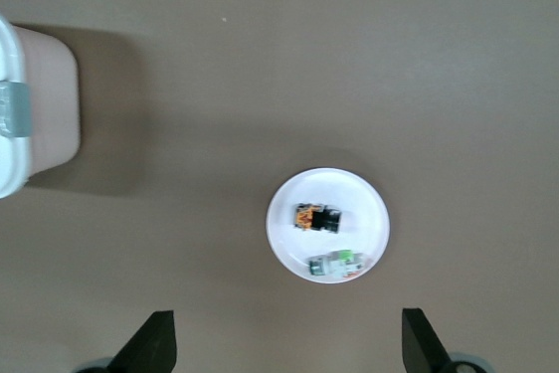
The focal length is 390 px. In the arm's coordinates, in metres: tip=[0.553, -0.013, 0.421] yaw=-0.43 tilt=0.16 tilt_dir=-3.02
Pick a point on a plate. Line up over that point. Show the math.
Plate: at (329, 194)
Spot straight below the gripper: (341, 160)
Error right in the image ≈ -0.016 m
Error up in the image ≈ -0.051 m
Image right, in the arm's axes = (cos(yaw), sin(yaw)) = (cos(-0.43), sin(-0.43)) = (0.909, -0.417)
Image up, in the arm's axes = (-sin(yaw), cos(yaw)) = (0.417, 0.909)
Move = error right × image right + error up × image up = -0.016 × (0.909, -0.417) + (-0.051) × (0.417, 0.909) = (-0.036, -0.040) m
Target = tip + move = (0.553, -0.013) + (-0.036, -0.040) = (0.517, -0.053) m
Distance to move = √((-0.036)² + (-0.040)²) = 0.054 m
Lined up already (within 0.02 m)? 0.054 ≥ 0.02, so no
